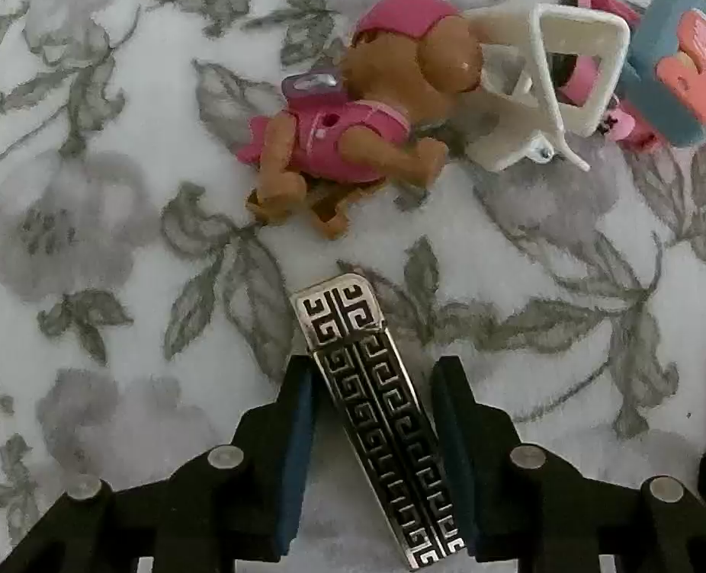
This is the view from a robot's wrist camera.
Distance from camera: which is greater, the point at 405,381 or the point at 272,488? The point at 405,381.
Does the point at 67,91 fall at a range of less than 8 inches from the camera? Yes.
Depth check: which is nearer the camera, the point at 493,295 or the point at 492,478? The point at 492,478.
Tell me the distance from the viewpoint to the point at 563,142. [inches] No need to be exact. Approximately 5 inches.
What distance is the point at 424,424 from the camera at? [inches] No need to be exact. Approximately 5 inches.
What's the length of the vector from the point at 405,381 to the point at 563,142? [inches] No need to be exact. Approximately 3 inches.
